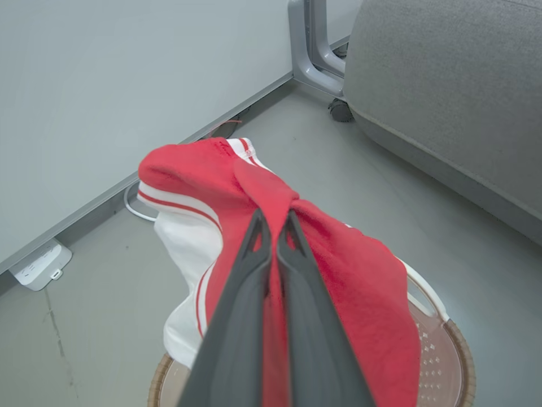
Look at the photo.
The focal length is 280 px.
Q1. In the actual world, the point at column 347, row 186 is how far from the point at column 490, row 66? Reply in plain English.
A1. Around 0.313 m, point to point.

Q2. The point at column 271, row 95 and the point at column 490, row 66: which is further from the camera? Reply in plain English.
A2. That's the point at column 271, row 95.

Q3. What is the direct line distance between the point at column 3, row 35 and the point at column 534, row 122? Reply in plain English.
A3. Somewhere around 0.643 m.

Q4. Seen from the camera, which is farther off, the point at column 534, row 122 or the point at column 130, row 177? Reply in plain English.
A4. I'd go with the point at column 130, row 177.

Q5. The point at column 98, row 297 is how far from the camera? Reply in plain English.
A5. Depth: 0.515 m.

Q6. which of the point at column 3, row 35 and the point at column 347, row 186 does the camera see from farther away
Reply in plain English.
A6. The point at column 347, row 186 is deeper.

